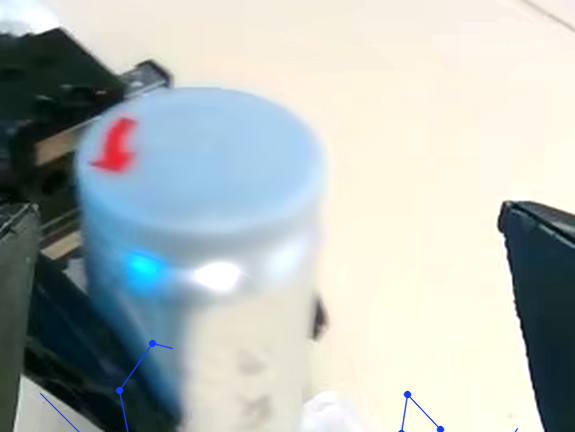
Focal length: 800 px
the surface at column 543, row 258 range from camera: 11cm.
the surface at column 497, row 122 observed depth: 43cm.
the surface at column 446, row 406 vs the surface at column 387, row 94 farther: The surface at column 387, row 94.
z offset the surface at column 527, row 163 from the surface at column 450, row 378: 10cm.
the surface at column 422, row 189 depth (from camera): 39cm.
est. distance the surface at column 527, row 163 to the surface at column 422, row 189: 6cm.
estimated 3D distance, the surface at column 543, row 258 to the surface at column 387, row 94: 34cm.
